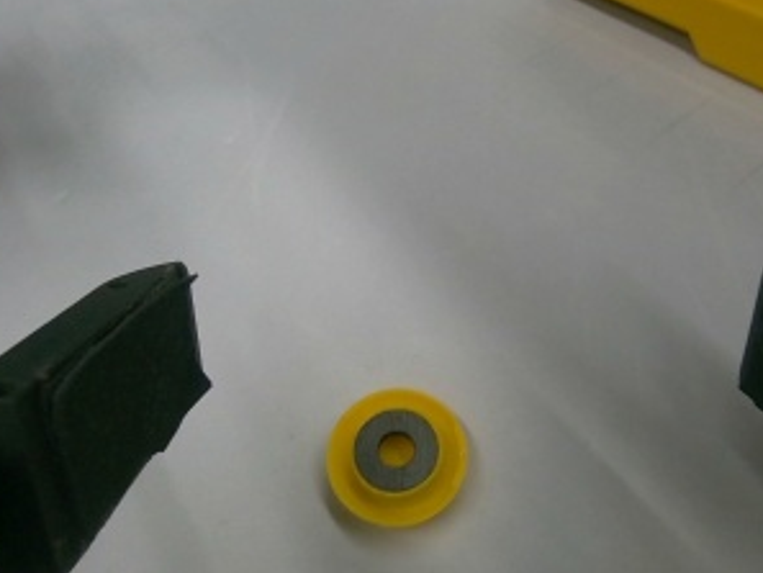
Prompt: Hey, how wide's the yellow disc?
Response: 29 millimeters

